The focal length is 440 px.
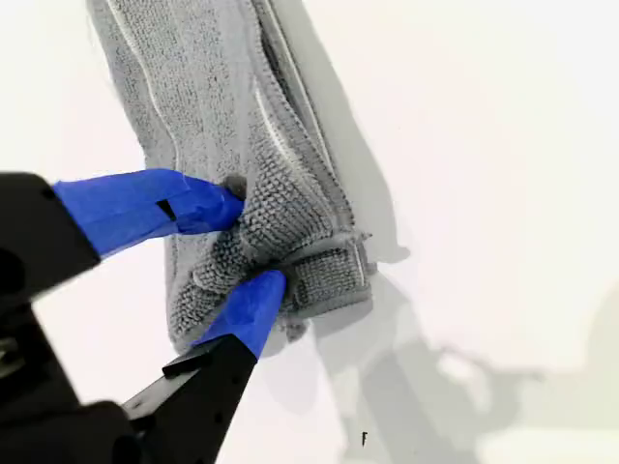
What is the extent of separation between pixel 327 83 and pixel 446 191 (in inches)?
2.47

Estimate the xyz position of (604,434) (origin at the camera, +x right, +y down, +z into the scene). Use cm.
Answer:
(8.4, 5.9, 12.6)

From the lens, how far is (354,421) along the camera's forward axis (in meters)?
0.180

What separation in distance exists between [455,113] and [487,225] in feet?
0.121

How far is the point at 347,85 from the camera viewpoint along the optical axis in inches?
6.40

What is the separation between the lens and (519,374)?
0.138m

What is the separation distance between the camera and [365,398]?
0.175m

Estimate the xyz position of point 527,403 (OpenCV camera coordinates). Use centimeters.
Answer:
(6.8, 5.4, 13.8)

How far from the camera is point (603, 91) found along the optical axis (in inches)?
4.44

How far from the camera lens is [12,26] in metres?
0.355

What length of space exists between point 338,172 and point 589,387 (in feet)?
0.348

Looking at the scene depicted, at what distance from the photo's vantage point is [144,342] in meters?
0.259

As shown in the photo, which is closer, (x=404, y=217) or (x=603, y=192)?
(x=603, y=192)

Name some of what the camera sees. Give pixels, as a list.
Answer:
- towel (214, 107)

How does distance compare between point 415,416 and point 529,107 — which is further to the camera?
point 415,416

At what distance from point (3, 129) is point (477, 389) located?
435 mm

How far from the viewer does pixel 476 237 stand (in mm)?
140
